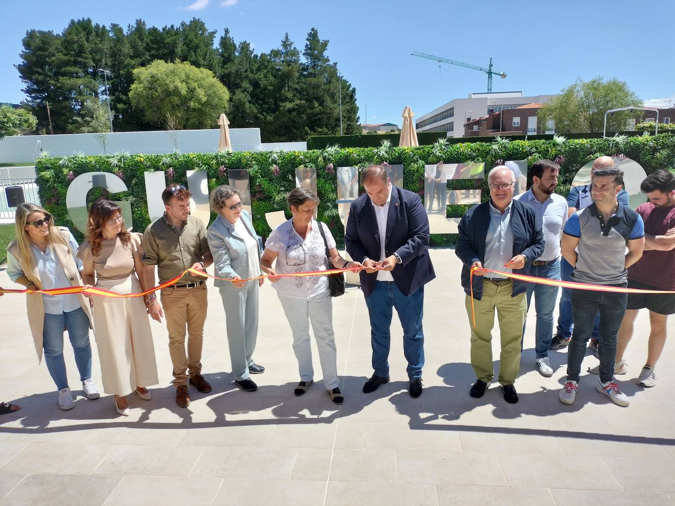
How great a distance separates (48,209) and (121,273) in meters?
9.11

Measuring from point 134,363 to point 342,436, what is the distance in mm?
1841

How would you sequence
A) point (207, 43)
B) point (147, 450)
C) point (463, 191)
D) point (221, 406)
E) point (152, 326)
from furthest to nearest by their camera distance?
point (207, 43) → point (463, 191) → point (152, 326) → point (221, 406) → point (147, 450)

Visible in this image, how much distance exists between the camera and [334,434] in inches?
126

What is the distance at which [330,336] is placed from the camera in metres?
3.64

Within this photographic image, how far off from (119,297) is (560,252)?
12.8 feet

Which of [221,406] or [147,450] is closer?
[147,450]

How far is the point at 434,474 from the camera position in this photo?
2711 mm

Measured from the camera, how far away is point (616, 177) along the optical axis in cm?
328

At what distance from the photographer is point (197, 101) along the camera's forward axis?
1631 inches

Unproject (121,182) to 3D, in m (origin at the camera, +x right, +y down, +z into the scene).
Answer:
(-5.18, -1.68, 10.41)

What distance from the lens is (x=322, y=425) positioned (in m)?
3.32

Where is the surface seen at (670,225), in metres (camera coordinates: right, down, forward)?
(2.74, -0.23, 3.59)

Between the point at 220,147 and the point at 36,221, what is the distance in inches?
349

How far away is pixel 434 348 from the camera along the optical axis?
185 inches

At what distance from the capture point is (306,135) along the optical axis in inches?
1908

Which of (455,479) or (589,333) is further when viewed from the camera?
(589,333)

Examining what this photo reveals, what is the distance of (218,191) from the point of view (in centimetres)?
365

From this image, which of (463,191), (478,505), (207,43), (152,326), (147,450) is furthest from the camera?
(207,43)

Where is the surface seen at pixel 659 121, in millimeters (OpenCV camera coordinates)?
(47956, -19607, 64812)

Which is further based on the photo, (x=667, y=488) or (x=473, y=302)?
(x=473, y=302)

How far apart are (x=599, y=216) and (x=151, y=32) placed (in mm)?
60669

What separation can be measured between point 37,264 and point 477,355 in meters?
3.72
